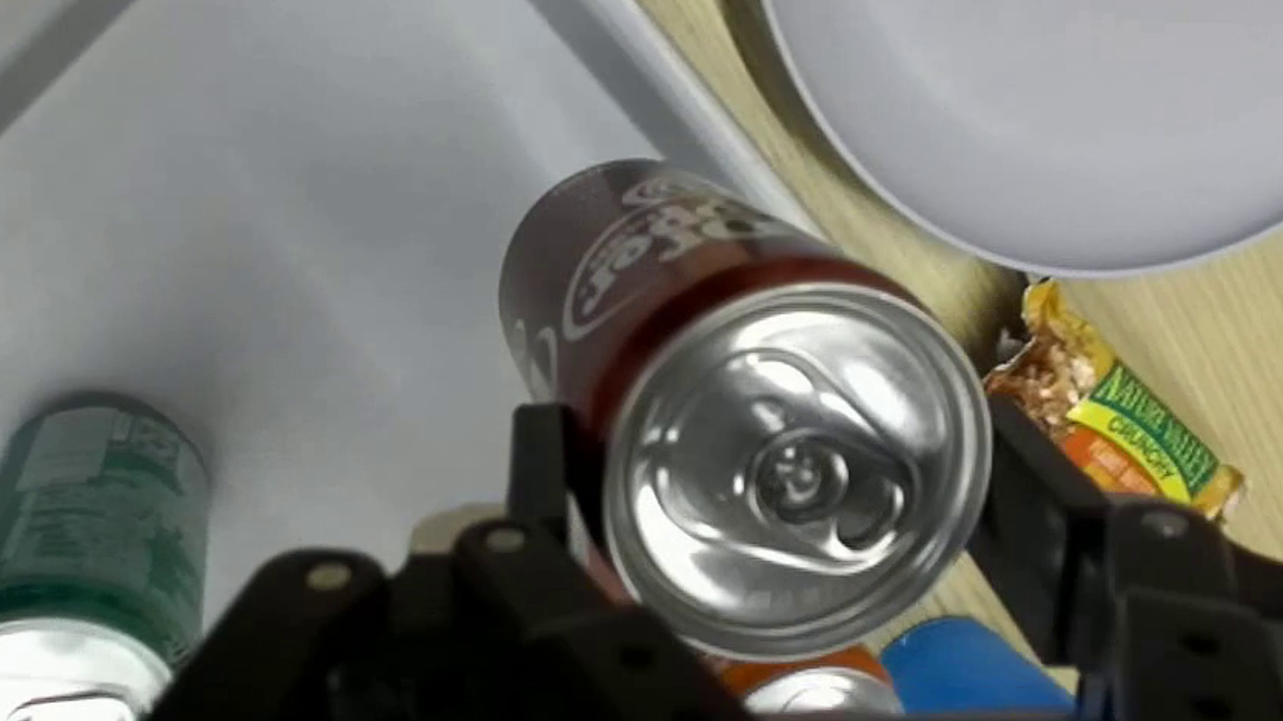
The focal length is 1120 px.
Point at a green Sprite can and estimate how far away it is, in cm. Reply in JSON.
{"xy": [59, 630], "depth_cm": 21.4}
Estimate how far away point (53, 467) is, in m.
0.263
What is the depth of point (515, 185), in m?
0.309
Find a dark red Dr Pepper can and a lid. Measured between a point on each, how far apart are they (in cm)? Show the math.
Dark red Dr Pepper can: at (764, 381), depth: about 14.8 cm
Lid: at (798, 438), depth: about 14.9 cm
Difference in the image plane: about 0.9 cm
Depth difference = 14.9 - 14.8 = 0.1 cm
Straight-line distance = sqrt(difference in the image plane^2 + depth difference^2) = sqrt(0.9^2 + 0.1^2) = 0.9 cm
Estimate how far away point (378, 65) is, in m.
0.290
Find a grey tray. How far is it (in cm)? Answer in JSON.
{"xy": [182, 199], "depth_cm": 29.1}
